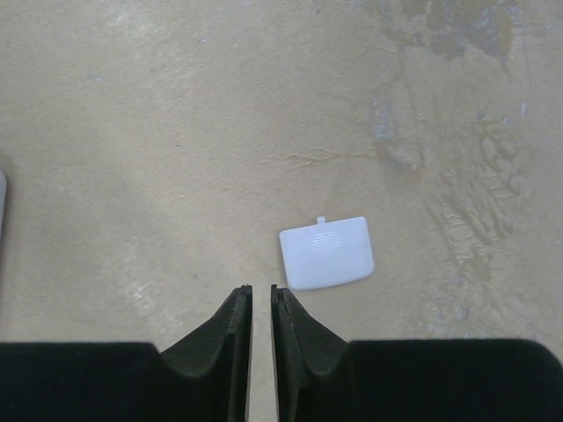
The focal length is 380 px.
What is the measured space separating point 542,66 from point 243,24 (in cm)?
16.8

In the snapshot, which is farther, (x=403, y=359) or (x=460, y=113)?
(x=460, y=113)

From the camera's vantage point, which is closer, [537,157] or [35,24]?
[35,24]

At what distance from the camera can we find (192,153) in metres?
0.20

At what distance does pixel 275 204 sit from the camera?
0.21 m

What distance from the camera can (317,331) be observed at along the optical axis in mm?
91

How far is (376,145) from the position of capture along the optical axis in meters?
0.21

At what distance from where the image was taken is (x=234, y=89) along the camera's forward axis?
0.661ft

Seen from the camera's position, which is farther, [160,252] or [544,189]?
[544,189]

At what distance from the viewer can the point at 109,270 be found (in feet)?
0.67

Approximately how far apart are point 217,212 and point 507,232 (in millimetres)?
169

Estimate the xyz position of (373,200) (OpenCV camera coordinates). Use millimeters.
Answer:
(51, -6, 217)

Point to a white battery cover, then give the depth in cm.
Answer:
(327, 254), 21.4 cm

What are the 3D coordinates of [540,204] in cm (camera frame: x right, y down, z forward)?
(15.2, -0.4, 22.8)

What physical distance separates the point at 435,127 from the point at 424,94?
19 millimetres

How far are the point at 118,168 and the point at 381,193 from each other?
144 millimetres

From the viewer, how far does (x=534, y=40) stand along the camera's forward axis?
21.6cm

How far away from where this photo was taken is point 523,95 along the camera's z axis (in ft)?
0.72
